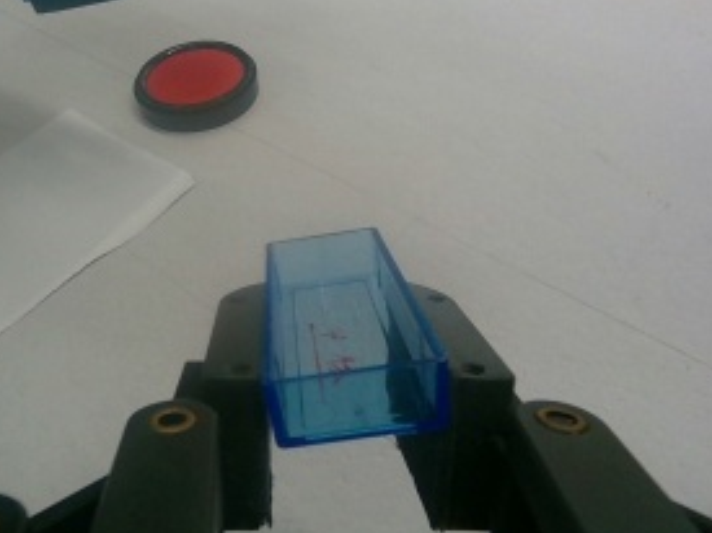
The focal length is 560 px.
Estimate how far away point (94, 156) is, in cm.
29.6
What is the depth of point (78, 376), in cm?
21.8
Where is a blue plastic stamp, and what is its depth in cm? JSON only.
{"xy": [356, 376], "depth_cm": 7.7}
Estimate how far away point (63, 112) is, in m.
0.32
